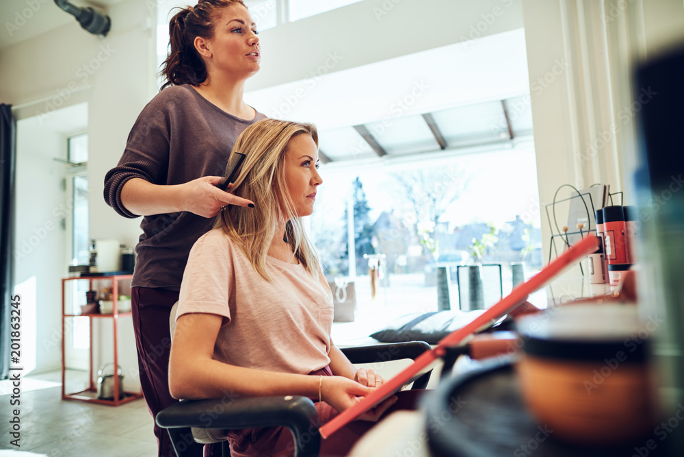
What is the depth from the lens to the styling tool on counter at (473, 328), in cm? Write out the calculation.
Edge pixels: (322, 436), (597, 237)
Real size across the line of sight ≈ 25.5 cm
Apparent size = √((597 - 322)² + (436 - 237)²) = 339 px
Focal length ≈ 430 px
Depth = focal length · real size / apparent size = 430 · 25.5 / 339 = 32.3 cm
